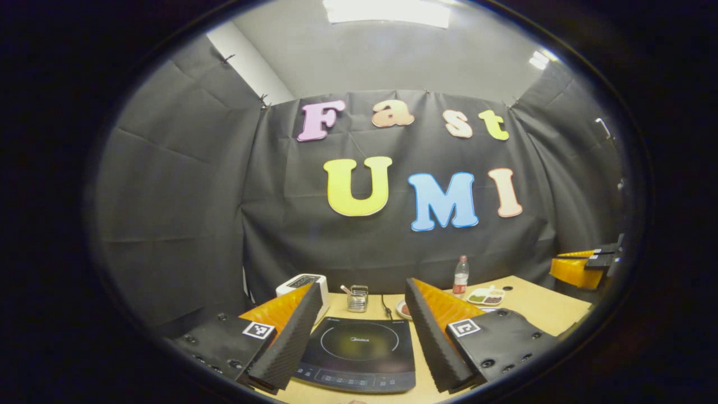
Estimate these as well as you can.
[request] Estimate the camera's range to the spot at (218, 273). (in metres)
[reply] The image puts the spot at (218, 273) at a depth of 0.620 m.
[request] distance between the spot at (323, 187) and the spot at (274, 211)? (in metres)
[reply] From the spot at (323, 187) to the spot at (274, 211) it is 0.314 m.
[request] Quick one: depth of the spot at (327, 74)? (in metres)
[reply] From where the picture was taken, the spot at (327, 74) is about 1.922 m away.
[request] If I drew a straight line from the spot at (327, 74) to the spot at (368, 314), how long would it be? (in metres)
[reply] A string stretched from the spot at (327, 74) to the spot at (368, 314) would measure 3.014 m.
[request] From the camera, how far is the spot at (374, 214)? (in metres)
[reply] The distance between the camera and the spot at (374, 214) comes out to 0.860 m.
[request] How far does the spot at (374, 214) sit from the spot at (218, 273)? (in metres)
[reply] The spot at (374, 214) lies at a distance from the spot at (218, 273) of about 0.877 m.
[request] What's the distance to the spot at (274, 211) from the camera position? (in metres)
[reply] The spot at (274, 211) has a depth from the camera of 0.890 m.
